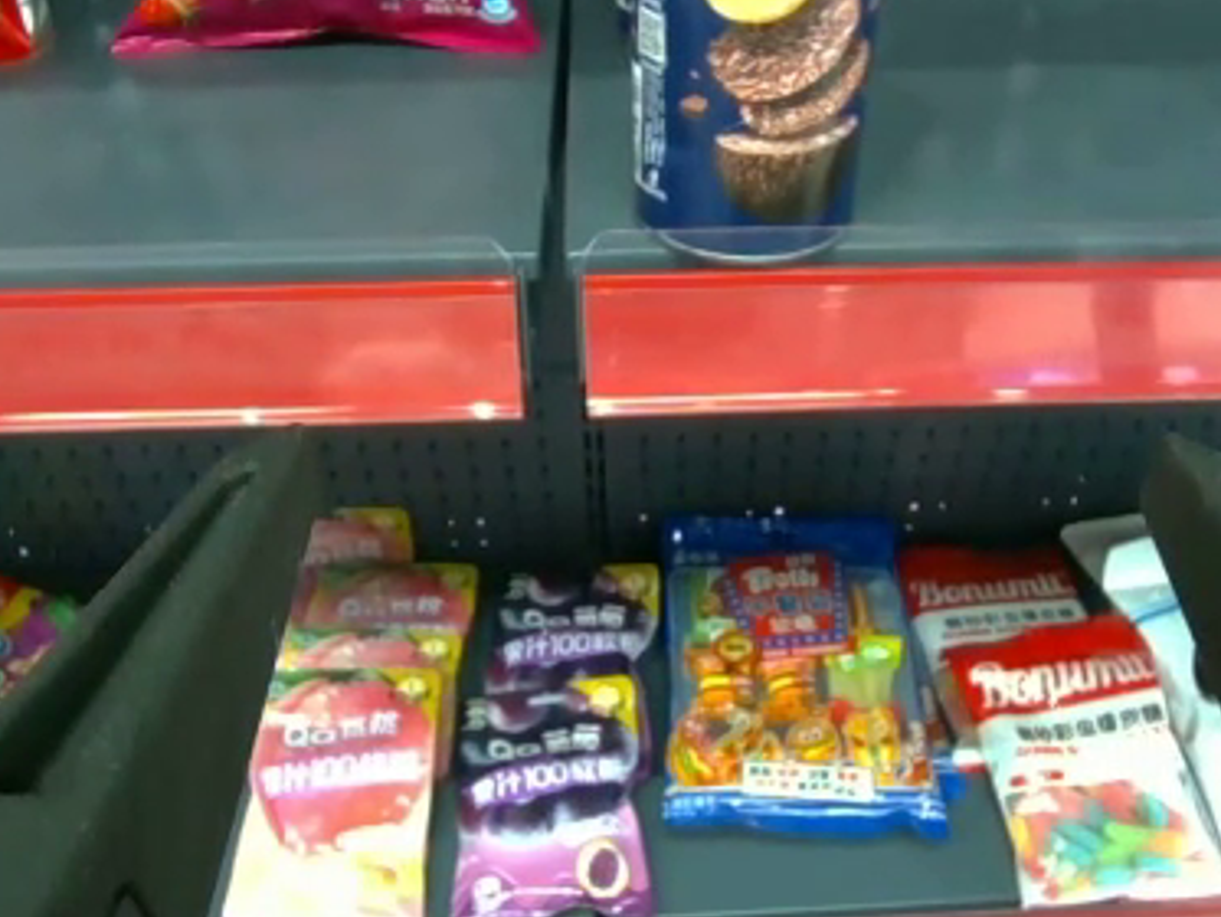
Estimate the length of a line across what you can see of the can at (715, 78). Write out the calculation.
Physical size ≈ 5.9 cm
Endpoints: (632, 73), (860, 88)
Size in the image = √((860 - 632)² + (88 - 73)²) = 228 px
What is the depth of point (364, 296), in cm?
29.5
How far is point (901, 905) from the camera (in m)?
0.592
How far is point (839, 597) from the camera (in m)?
0.707
